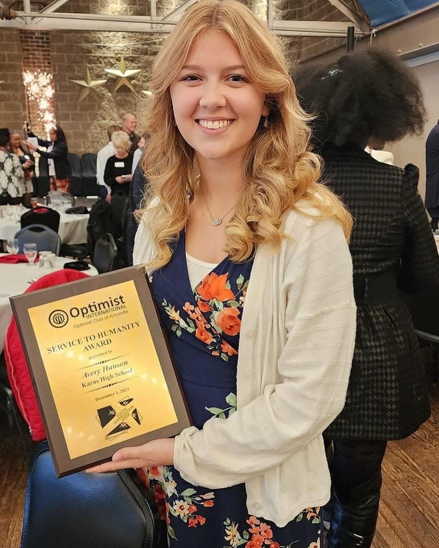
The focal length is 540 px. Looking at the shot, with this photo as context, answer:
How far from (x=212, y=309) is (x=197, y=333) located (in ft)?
0.24

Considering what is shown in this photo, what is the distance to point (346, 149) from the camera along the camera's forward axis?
1.79 metres

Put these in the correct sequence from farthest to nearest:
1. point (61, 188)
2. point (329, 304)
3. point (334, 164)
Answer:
point (61, 188), point (334, 164), point (329, 304)

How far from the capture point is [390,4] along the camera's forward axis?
7.89 metres

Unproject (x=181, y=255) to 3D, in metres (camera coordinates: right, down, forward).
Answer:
(-0.08, -0.04, 1.13)

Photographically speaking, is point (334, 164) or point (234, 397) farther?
point (334, 164)

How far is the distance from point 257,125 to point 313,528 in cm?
86

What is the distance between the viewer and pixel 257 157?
1091 millimetres

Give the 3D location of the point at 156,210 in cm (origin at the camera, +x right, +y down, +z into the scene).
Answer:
(-14, -15, 122)

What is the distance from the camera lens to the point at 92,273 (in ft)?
10.3

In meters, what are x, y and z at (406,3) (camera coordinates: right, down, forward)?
(2.66, -3.84, 7.55)

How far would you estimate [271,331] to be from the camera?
993mm

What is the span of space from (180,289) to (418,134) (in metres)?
1.28

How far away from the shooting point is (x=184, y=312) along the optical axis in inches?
42.4

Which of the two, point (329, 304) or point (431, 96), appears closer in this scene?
point (329, 304)

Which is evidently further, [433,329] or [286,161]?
[433,329]

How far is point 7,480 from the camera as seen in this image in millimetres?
2709

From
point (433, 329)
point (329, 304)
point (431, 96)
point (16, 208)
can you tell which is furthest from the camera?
point (431, 96)

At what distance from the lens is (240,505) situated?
1.13m

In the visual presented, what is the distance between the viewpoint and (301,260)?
0.93 metres

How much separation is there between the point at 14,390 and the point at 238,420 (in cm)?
82

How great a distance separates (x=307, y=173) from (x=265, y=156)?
10 cm

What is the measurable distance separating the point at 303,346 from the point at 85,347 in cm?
40
